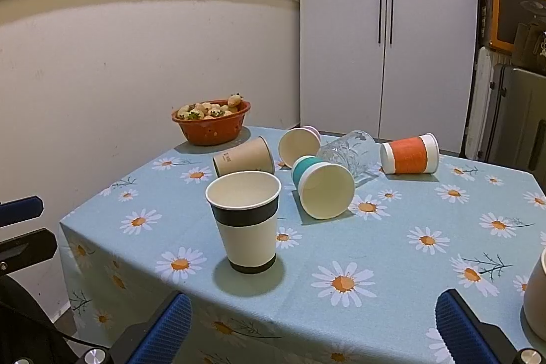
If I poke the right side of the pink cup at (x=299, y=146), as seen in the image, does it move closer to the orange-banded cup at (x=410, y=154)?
No.
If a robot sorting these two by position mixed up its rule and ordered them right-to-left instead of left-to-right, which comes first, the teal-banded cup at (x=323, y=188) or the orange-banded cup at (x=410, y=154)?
The orange-banded cup.
